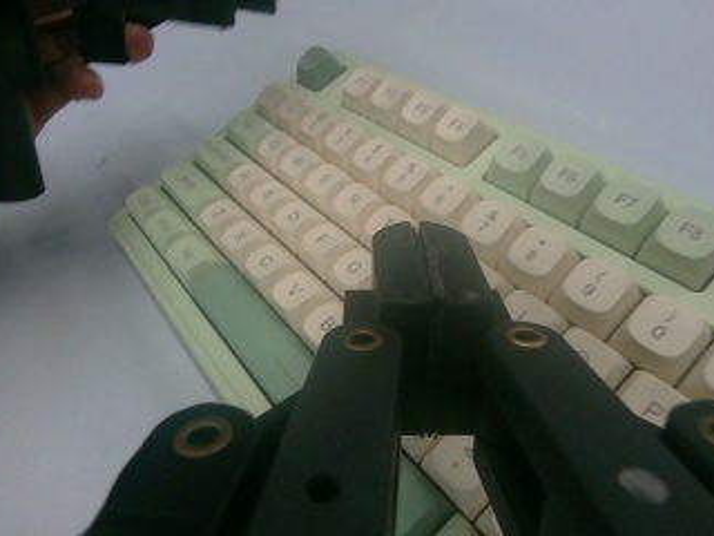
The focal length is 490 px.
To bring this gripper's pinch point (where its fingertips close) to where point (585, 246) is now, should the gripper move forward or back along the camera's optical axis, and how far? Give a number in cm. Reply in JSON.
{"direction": "forward", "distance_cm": 2.8}

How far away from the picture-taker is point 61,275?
246 mm

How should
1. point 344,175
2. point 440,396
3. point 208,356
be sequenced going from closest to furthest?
point 440,396
point 208,356
point 344,175

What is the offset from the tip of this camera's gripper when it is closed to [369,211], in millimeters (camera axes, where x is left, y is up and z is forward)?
(10, 26, 59)

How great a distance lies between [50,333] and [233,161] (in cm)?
11.4

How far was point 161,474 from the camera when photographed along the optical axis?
52mm

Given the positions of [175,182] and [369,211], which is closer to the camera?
[369,211]

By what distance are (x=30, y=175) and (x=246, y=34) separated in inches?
8.11

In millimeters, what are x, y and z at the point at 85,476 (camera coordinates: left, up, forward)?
(96, -74, 176)

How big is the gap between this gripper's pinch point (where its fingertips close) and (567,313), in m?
0.05

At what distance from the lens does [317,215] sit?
18.0cm

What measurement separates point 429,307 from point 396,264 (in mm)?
17

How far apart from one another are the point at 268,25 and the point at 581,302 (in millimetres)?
324

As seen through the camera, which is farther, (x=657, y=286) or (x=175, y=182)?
(x=175, y=182)

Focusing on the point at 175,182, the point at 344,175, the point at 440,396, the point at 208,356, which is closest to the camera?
the point at 440,396

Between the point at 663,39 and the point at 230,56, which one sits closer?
the point at 663,39

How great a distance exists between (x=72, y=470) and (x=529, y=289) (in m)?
0.17

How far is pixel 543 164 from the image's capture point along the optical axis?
154 mm

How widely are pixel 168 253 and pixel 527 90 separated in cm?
18.4

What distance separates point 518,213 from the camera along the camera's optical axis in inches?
6.05

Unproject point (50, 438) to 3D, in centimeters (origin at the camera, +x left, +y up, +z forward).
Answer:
(11.7, -6.5, 19.0)

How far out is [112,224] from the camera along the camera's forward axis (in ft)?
0.73

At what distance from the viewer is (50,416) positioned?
0.644 ft

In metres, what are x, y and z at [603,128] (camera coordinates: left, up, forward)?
(-0.109, 0.061, 0.208)

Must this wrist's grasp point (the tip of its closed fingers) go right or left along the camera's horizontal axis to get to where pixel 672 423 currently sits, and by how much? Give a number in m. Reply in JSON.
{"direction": "right", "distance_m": 0.024}

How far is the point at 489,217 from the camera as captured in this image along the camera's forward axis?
0.489ft

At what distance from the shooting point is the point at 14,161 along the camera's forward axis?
0.20 meters
